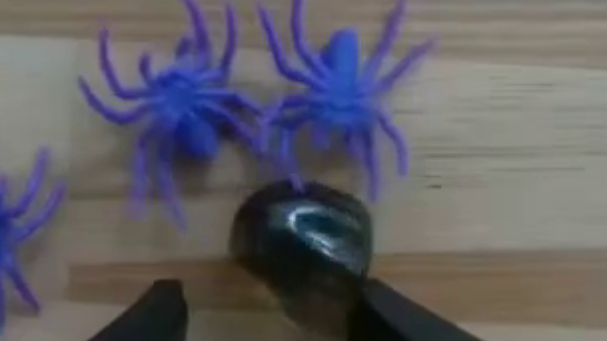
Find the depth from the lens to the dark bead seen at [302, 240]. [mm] It's about 100 millimetres away.
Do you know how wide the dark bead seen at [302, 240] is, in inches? Around 0.9 inches across.
